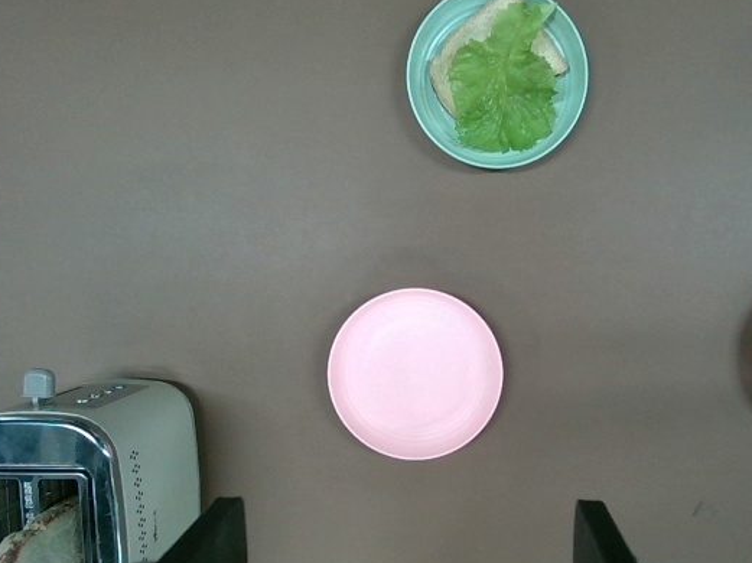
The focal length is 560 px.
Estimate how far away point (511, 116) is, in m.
0.615
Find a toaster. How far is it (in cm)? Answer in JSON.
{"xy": [108, 446], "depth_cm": 50.7}
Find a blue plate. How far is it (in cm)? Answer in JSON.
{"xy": [461, 5], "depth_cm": 62.1}
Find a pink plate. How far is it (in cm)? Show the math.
Pixel: (416, 373)
Endpoints: (328, 374), (503, 374)
Span in pixels = 503 - 328 = 175 px
True span ≈ 20.2 cm
Depth = focal length · true span / span in pixels = 560 · 20.2 / 175 = 64.6 cm
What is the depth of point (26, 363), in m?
0.659
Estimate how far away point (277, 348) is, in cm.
66.1
